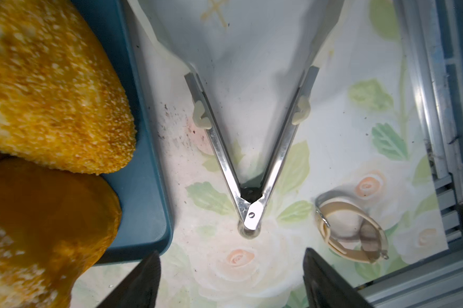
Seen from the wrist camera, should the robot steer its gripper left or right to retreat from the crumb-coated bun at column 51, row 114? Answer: right
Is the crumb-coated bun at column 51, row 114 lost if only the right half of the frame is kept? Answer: yes
